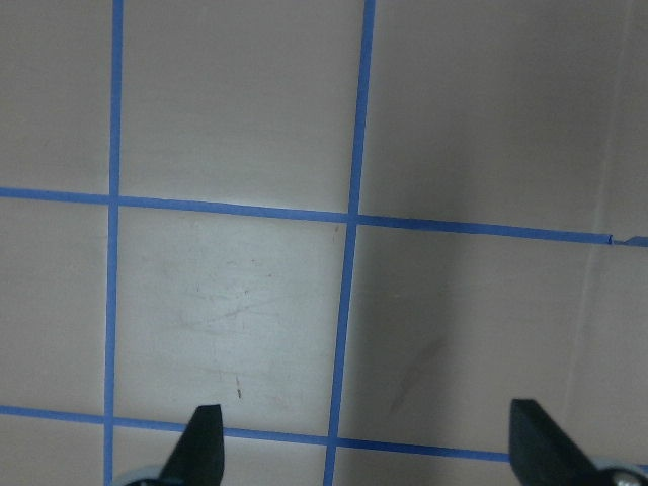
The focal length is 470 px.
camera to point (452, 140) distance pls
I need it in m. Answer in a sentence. The distance between the camera and point (452, 140) comes out to 0.450m.
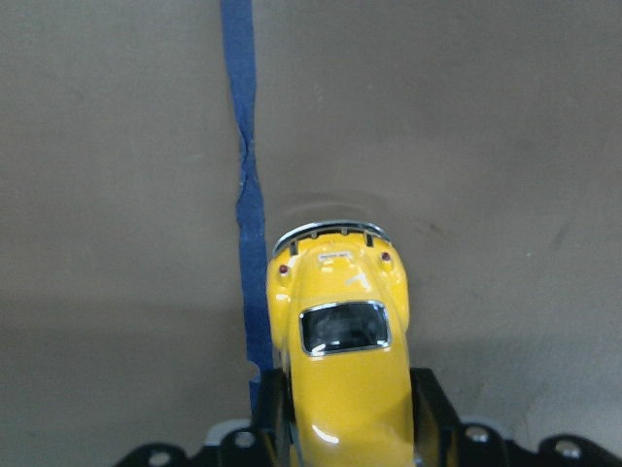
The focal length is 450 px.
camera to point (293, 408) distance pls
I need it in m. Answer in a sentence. The distance between the camera and point (293, 408) comes out to 0.132m.
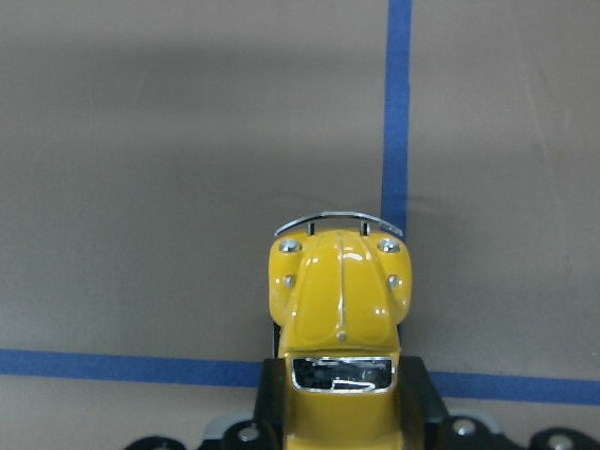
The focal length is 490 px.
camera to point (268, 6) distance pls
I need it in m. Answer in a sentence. The distance between the camera and point (268, 6) comes out to 0.212m.
